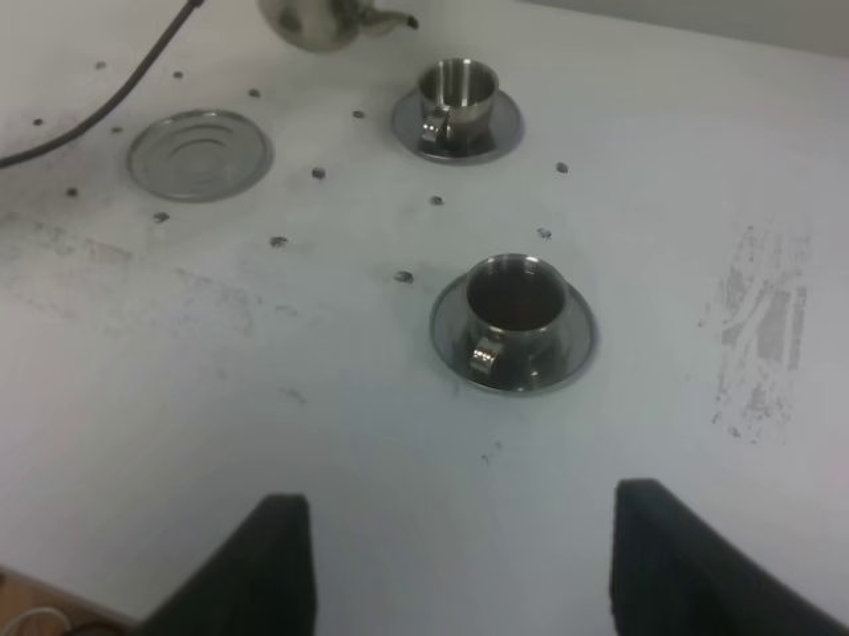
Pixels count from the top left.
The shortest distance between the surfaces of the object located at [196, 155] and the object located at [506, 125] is 8.8 cm.
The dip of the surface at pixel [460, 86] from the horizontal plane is 51 deg.
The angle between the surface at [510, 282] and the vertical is 77 deg.
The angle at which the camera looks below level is 49 deg.
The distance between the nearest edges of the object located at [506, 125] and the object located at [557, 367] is 12.2 cm.
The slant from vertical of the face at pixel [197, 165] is 90 deg.
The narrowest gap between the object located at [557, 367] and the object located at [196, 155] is 16.9 cm.
